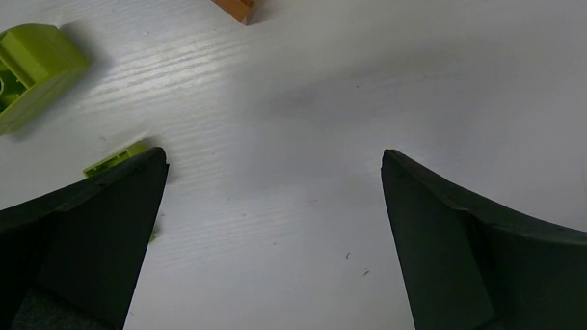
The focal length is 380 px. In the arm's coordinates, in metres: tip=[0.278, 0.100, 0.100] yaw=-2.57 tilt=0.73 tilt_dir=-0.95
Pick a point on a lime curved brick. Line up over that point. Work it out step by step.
Lime curved brick: at (13, 78)
Going straight down, the gripper lands at: (284, 119)
Gap right in the picture ≈ -0.141 m
Gap up in the picture ≈ 0.028 m
Picture right, in the arm's axes = (cos(yaw), sin(yaw)) = (cos(-2.57), sin(-2.57)) = (-0.841, -0.541)
Picture up, in the arm's axes = (-sin(yaw), cos(yaw)) = (0.541, -0.841)
Move = gap right × picture right + gap up × picture up = -0.141 × (-0.841, -0.541) + 0.028 × (0.541, -0.841) = (0.134, 0.053) m
Goal = tip + move = (0.278, 0.100) + (0.134, 0.053) = (0.412, 0.153) m
Length of the move = √(0.134² + 0.053²) = 0.144 m
Lined up already (within 0.02 m)? 0.144 ≥ 0.02, so no
